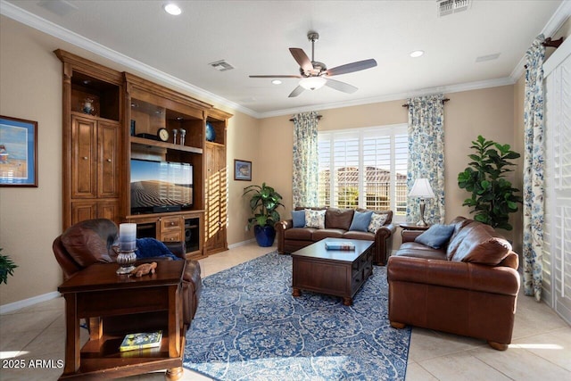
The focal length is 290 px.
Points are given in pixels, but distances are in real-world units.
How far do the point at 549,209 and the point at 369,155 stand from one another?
124 inches

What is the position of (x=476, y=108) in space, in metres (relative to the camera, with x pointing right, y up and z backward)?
(3.35, 1.44, -5.00)

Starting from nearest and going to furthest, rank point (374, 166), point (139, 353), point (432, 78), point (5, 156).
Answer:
point (139, 353) → point (5, 156) → point (432, 78) → point (374, 166)

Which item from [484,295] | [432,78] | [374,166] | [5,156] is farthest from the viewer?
[374,166]

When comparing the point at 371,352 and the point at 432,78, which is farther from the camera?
the point at 432,78

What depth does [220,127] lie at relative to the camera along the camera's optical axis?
591 centimetres

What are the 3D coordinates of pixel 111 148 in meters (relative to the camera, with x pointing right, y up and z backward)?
(-2.36, 0.57, -3.86)

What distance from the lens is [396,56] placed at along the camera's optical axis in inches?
156

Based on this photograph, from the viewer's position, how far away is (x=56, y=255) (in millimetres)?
2006

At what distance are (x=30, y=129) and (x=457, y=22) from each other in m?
4.81

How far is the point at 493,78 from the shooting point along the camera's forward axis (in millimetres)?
4801

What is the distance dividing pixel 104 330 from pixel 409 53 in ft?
14.9

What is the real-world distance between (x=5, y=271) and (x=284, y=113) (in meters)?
5.49

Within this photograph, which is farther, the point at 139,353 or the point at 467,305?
the point at 467,305

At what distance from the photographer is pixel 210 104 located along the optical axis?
5.32 m

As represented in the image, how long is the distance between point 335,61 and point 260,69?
44.6 inches

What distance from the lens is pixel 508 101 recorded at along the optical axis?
15.7 ft

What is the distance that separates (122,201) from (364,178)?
4395 mm

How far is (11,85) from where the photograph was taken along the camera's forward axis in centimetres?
297

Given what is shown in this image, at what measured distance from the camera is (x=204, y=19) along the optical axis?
3.08 metres

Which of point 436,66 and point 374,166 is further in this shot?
point 374,166

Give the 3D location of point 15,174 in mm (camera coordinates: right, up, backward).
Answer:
(-2828, 168, -2990)

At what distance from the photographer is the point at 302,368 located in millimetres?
2039
